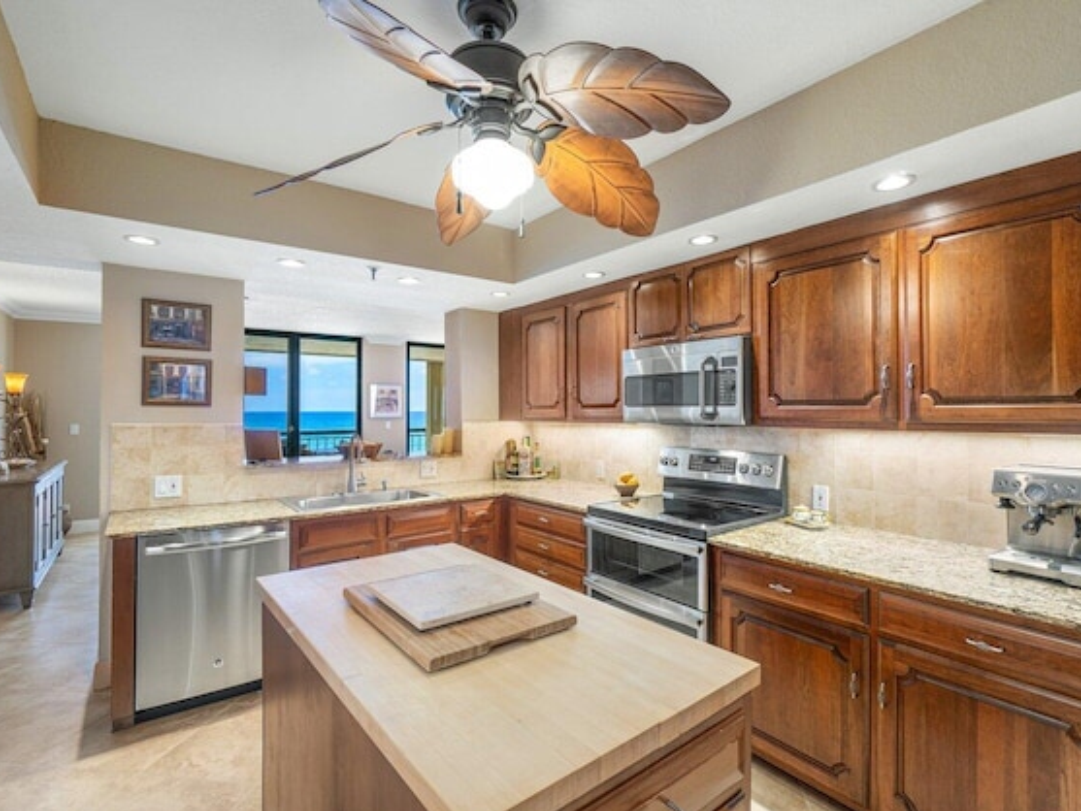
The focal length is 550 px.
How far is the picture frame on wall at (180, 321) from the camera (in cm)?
304.5
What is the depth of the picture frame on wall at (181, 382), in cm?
303.7
